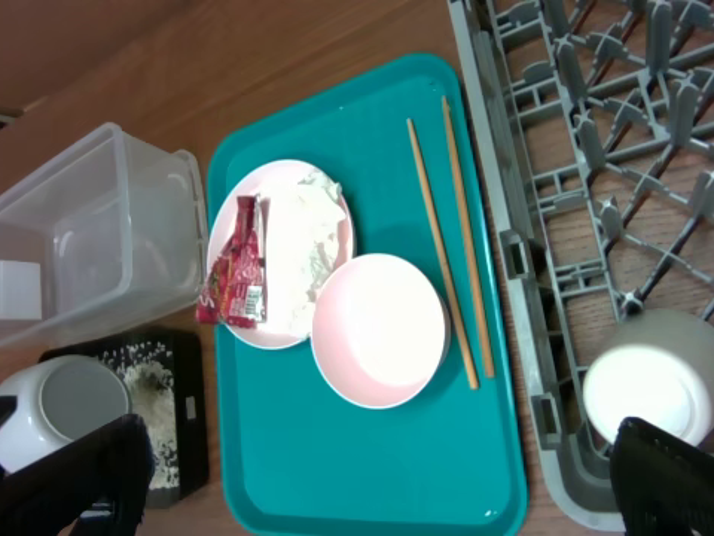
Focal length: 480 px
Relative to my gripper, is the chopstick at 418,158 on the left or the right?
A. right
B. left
A. right
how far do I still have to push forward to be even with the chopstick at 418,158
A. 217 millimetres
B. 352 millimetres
B. 352 millimetres
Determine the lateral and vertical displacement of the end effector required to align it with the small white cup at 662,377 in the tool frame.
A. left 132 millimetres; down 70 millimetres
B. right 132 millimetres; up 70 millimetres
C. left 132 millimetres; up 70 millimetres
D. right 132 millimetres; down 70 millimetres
D. right 132 millimetres; down 70 millimetres
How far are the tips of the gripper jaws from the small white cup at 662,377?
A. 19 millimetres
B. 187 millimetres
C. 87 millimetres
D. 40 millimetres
B. 187 millimetres
